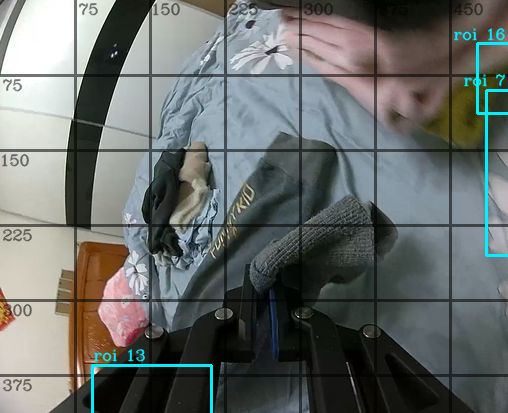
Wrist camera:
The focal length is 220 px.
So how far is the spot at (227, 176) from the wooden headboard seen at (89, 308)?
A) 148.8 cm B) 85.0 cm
A)
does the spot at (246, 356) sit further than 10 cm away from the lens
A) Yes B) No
B)
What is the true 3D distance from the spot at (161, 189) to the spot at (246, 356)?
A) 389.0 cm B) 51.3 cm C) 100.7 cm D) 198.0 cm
B)
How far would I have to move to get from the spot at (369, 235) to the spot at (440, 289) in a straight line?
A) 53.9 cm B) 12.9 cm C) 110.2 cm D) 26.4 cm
B)
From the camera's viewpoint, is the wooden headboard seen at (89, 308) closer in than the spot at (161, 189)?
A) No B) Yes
A)
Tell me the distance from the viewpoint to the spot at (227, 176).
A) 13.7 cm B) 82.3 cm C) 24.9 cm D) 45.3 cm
D)
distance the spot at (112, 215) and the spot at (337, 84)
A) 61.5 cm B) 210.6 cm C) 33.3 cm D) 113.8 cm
B)
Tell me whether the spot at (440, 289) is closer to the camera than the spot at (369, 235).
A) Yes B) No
B)
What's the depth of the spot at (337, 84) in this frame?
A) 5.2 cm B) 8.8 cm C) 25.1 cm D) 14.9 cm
C)
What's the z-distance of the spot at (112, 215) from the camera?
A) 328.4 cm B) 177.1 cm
B)
